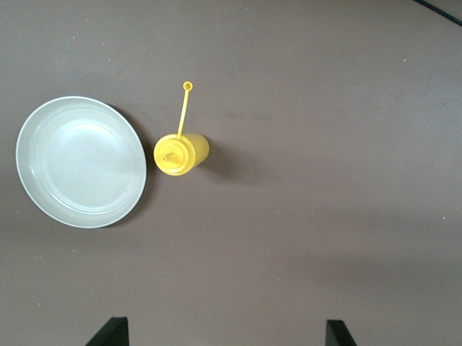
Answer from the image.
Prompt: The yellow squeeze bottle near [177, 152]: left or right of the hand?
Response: Confirmed: left.

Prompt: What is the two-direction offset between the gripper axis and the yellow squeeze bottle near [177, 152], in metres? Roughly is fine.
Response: The gripper should go 0.07 m to the left and 0.09 m up.

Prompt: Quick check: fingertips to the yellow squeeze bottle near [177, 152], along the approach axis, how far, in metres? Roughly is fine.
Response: 0.22 m along the approach axis.

